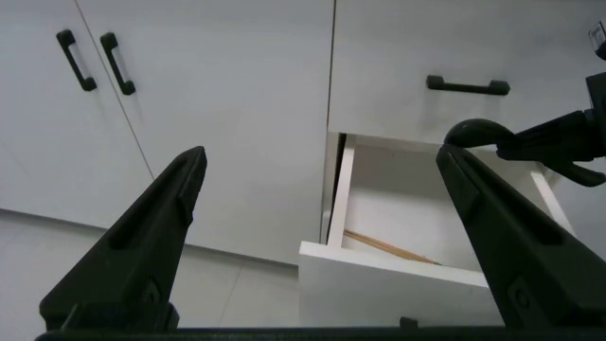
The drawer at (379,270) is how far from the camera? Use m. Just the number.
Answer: 0.345
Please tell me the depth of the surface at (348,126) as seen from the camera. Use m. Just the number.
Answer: 0.506
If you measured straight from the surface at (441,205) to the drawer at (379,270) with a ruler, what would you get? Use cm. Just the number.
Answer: 35.0
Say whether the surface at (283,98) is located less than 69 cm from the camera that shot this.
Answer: yep
